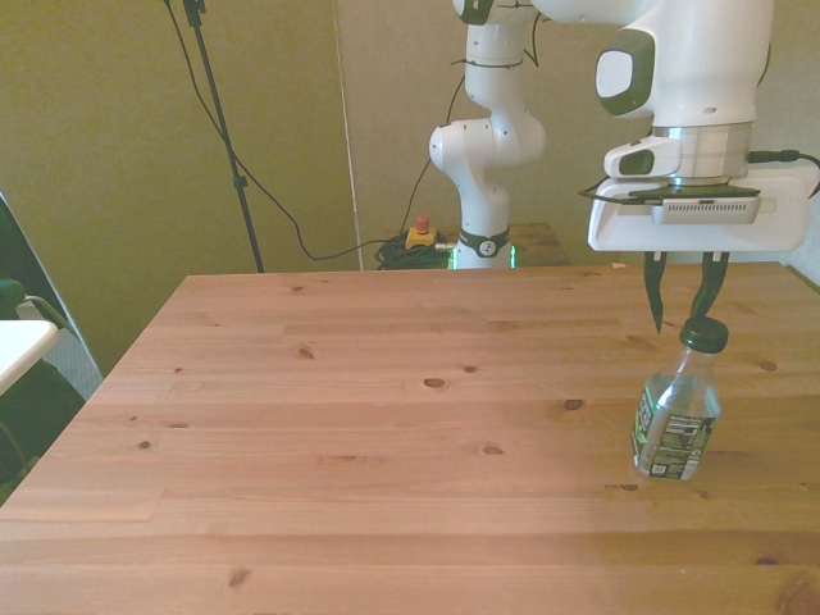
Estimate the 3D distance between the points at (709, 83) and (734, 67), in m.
0.02
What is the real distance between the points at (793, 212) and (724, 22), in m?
0.19
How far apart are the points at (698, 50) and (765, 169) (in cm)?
13.7
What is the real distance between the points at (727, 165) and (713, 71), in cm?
8.4
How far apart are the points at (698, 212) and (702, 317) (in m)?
0.12
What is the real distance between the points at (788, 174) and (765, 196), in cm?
2.5
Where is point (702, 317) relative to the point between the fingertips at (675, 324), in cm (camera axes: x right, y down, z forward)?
1.7, -0.9, -2.3
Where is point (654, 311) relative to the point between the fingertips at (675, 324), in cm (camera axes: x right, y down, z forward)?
-2.9, -1.5, -0.9
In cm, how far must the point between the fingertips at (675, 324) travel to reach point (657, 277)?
6.6
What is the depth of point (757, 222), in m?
0.49
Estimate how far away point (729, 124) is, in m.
0.45
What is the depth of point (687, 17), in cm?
43.8
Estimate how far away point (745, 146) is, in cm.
46.0
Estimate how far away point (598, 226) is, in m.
0.54
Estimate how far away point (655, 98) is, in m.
0.49
